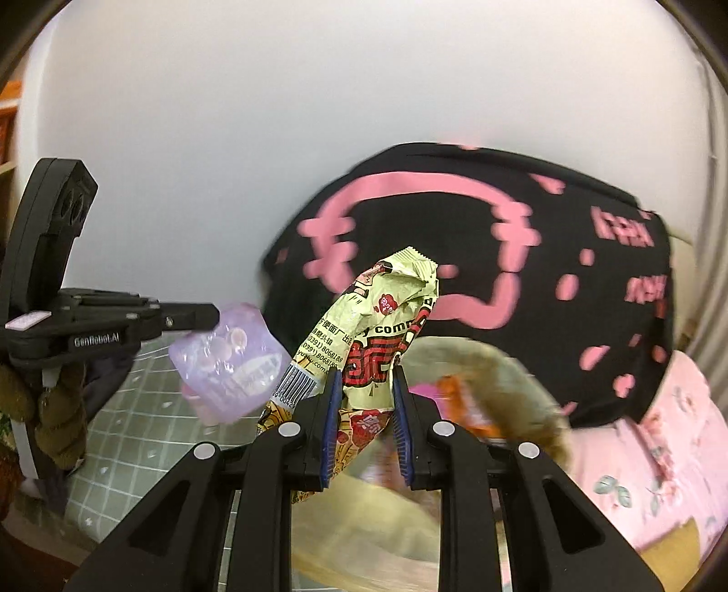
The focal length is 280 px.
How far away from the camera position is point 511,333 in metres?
0.35

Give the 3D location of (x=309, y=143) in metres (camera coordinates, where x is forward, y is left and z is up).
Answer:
(0.336, 0.075, 0.223)

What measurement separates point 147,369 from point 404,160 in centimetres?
57.1

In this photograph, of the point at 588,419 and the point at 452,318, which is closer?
the point at 452,318

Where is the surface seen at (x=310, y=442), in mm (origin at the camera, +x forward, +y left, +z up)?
(75, 16, -41)

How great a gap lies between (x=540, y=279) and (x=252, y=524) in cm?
40.8

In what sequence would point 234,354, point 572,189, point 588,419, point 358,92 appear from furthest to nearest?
point 588,419
point 572,189
point 358,92
point 234,354

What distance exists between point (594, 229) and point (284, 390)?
0.52 m

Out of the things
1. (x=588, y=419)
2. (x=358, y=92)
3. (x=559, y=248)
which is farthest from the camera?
(x=588, y=419)

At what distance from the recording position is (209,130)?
29.5cm

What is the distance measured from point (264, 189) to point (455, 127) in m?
0.30

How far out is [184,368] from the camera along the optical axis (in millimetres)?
168

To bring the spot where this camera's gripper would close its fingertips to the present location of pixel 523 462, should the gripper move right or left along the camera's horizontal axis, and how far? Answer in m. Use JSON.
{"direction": "right", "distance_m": 0.042}

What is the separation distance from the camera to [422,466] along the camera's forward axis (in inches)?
2.62

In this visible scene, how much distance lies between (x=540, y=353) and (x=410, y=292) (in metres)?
0.38

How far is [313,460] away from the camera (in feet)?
0.23

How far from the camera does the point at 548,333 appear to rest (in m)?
0.37

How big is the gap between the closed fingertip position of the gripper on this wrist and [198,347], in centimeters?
12.8

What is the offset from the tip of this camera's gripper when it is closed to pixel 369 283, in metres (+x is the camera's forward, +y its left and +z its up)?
(0.001, -0.001, 0.047)

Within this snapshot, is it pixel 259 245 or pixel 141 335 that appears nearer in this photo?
pixel 141 335

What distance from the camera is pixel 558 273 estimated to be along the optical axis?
0.34 meters

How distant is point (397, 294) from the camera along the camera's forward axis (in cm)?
13.1

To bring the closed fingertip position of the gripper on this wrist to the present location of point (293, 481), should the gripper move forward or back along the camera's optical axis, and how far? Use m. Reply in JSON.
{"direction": "back", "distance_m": 0.065}

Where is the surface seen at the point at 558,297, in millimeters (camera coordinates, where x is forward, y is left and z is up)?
(351, -293, 12)

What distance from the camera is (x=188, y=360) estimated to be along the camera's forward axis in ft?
0.56

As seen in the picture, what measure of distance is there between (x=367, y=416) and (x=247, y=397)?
116 millimetres

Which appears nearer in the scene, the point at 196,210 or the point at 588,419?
the point at 196,210
